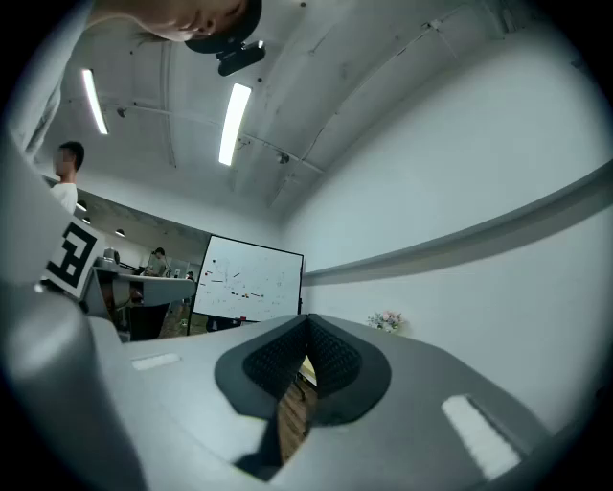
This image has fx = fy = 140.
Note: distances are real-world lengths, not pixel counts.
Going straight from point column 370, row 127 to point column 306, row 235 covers 168.7 cm.
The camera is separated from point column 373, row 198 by 118.5 cm.
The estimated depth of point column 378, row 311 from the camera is 100.8 cm.
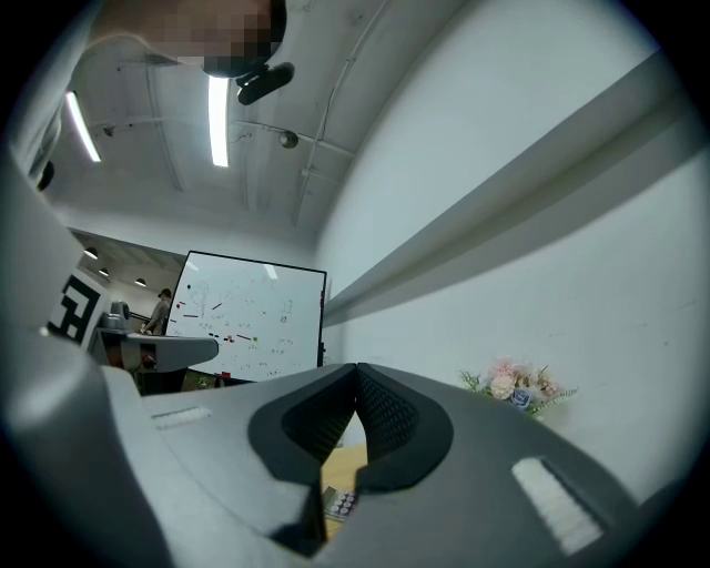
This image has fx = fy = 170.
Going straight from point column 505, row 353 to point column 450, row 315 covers 21.0 cm.
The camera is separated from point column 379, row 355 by 82.6 cm.
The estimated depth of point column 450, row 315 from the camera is 51.2 cm.
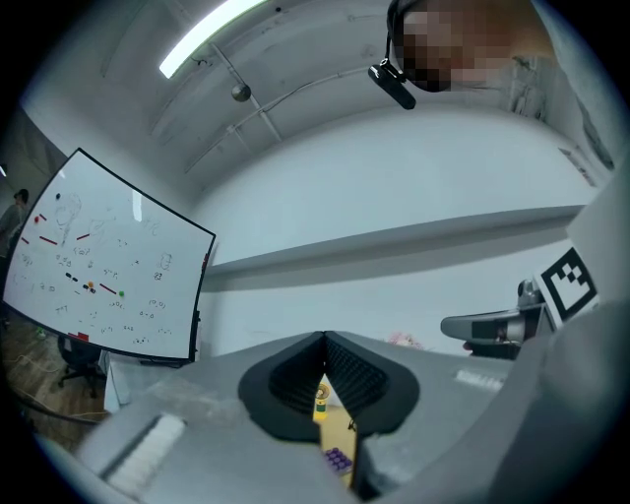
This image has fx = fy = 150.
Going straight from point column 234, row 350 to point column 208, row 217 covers 135.1 cm.
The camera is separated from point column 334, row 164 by 87.6 cm.
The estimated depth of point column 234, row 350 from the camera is 75.8 cm.
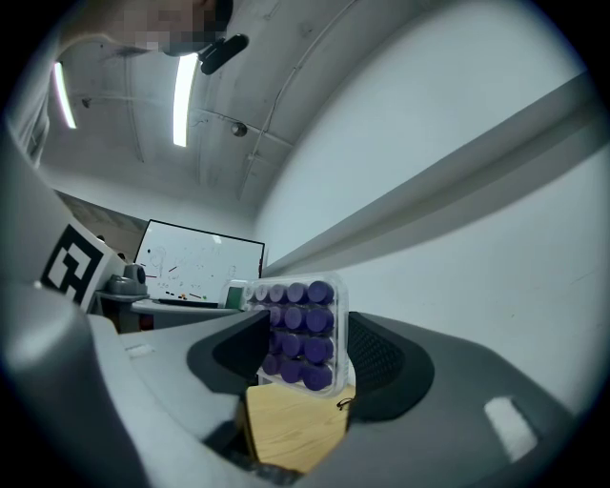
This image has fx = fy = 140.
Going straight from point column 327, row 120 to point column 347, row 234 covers 104.2 cm.
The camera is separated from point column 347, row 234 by 71.3 cm.
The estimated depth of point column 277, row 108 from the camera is 126.6 cm.
